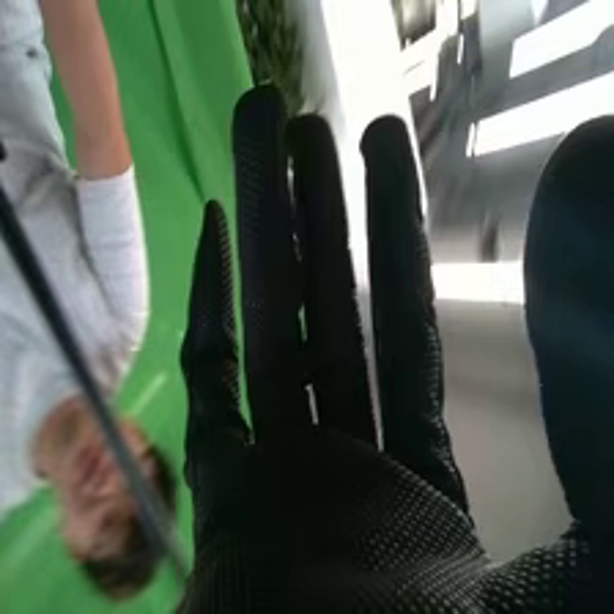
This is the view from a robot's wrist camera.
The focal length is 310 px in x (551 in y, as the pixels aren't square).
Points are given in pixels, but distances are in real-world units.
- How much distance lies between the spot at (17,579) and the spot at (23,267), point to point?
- Approx. 96 centimetres.
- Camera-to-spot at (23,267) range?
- Approx. 35 centimetres.
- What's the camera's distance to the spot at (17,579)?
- Approx. 94 centimetres.
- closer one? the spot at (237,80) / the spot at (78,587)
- The spot at (78,587).
